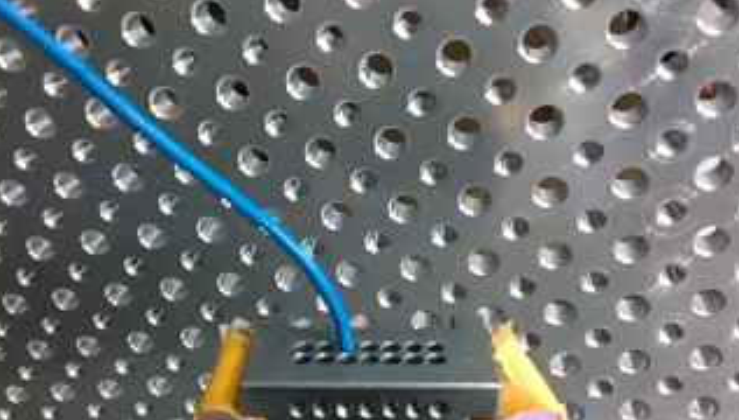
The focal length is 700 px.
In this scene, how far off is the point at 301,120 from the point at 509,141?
56mm

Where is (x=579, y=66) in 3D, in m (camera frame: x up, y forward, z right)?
(0.036, 0.180, 0.052)

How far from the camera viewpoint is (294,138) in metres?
0.196

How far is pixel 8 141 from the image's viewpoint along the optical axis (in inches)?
8.24

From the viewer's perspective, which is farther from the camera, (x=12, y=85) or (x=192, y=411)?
(x=192, y=411)

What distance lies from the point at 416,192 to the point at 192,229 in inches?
2.78

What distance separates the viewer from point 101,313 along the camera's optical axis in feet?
0.775

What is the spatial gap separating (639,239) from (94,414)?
0.203 m

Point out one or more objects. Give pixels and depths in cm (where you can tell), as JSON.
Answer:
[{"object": "cable", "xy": [150, 131]}, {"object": "table", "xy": [616, 190], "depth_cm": 19.1}, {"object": "connector", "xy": [371, 367], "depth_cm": 11.4}]

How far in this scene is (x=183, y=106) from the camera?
0.642 ft

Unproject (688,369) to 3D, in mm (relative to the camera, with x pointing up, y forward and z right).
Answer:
(-48, 212, 96)

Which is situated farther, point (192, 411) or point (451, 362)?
point (192, 411)

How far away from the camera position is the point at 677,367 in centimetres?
21.2

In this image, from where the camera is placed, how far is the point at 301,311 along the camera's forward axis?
8.79 inches

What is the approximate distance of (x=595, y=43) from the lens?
17.2 centimetres

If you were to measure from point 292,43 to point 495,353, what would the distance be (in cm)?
10.1

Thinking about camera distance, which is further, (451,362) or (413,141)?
(413,141)

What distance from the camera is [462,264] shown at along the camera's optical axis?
8.12 inches
